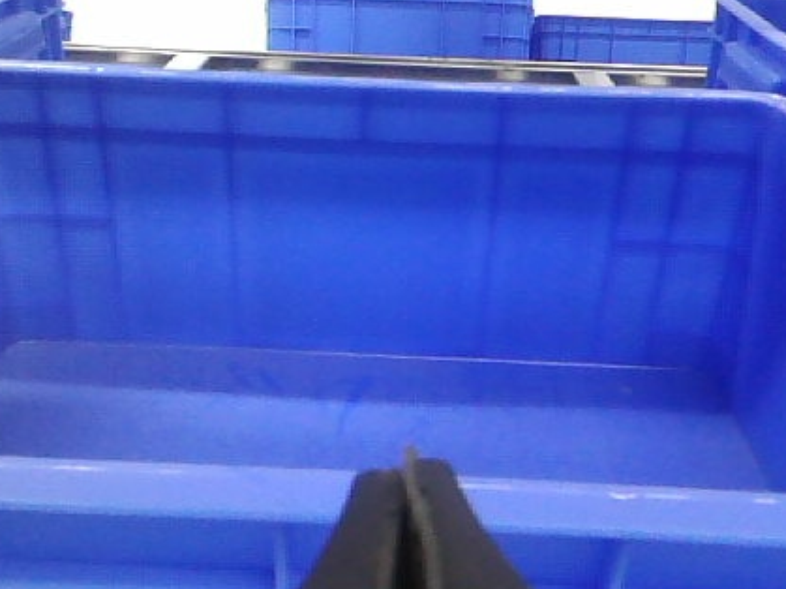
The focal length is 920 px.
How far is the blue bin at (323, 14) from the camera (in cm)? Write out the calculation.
True size ≈ 42.6 cm
Edges: (267, 12), (531, 23)
Size in the image = √((531 − 267)² + (23 − 12)²) = 264 px
Depth = focal length × true size ÷ size in the image = 920 × 42.6 ÷ 264 = 148.5 cm
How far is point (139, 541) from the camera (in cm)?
19.3
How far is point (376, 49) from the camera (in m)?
1.503
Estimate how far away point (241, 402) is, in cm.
48.6
